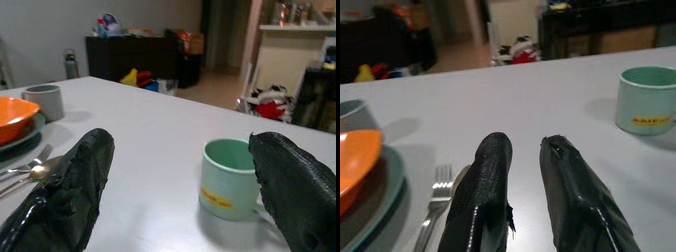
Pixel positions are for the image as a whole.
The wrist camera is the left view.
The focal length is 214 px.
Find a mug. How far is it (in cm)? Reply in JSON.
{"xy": [231, 179], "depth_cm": 23.3}
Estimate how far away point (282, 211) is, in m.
0.08
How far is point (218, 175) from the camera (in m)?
0.24
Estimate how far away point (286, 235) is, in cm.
7.7
